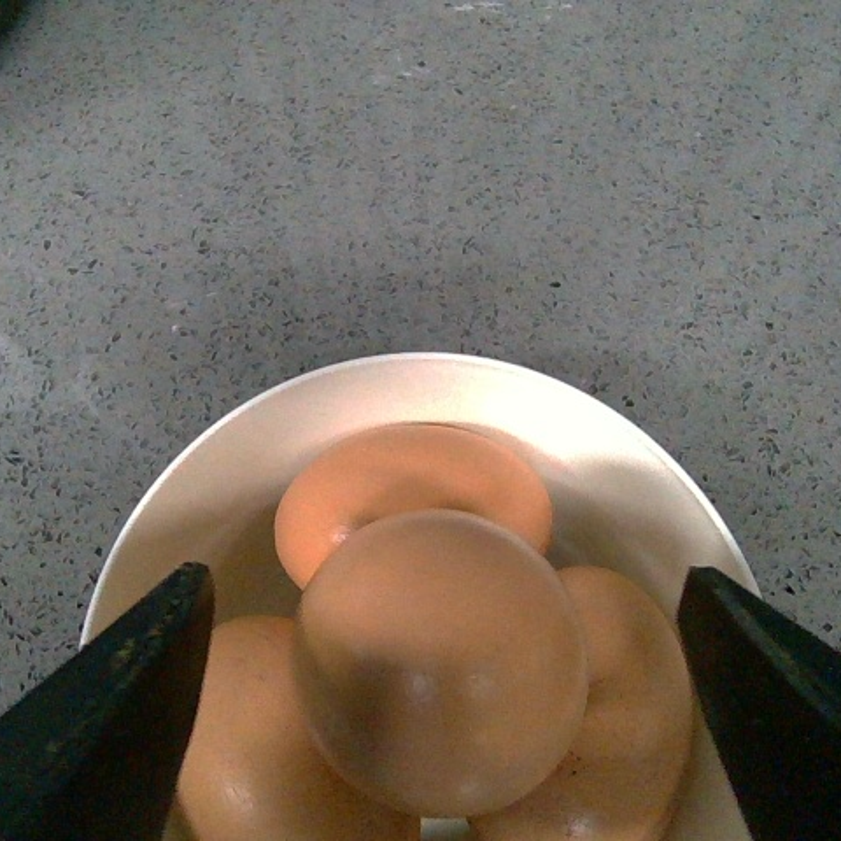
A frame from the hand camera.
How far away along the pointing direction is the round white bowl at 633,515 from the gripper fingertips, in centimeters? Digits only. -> 3.2
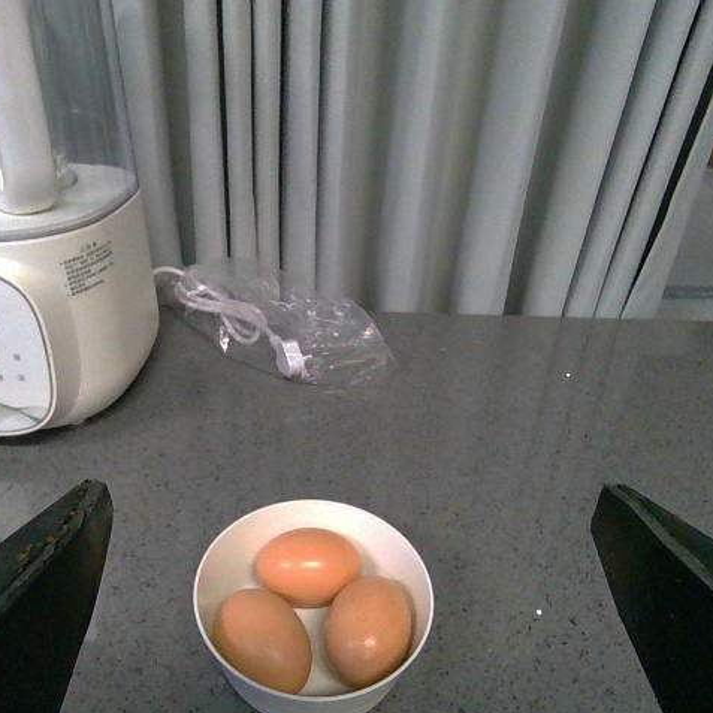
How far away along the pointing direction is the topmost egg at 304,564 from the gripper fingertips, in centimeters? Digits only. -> 14.4
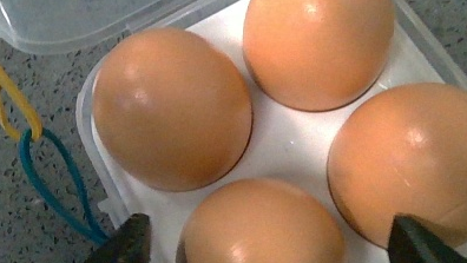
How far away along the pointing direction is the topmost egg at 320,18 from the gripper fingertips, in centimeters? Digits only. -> 3.8
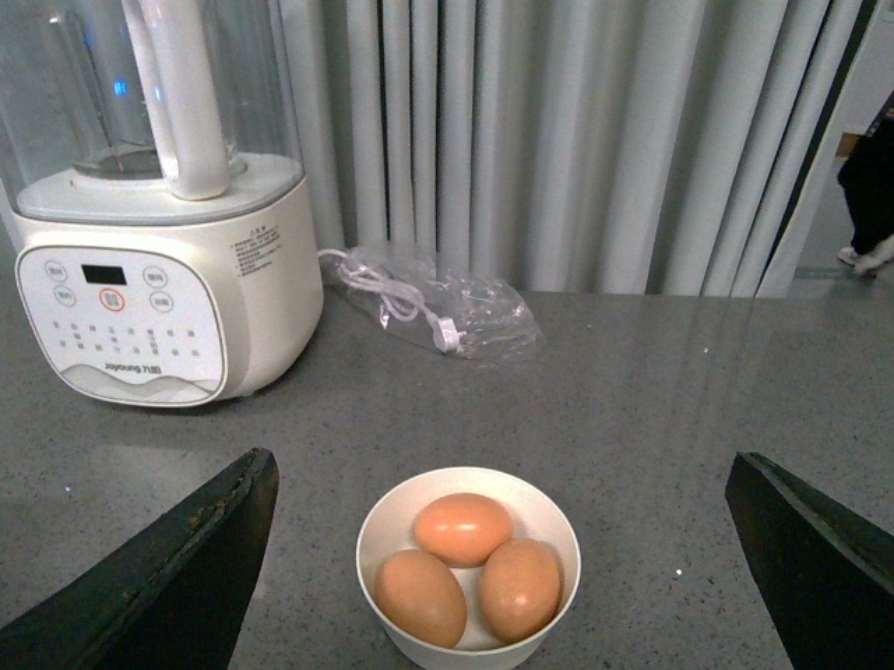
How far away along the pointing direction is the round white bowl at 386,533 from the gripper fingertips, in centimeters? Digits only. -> 14.5
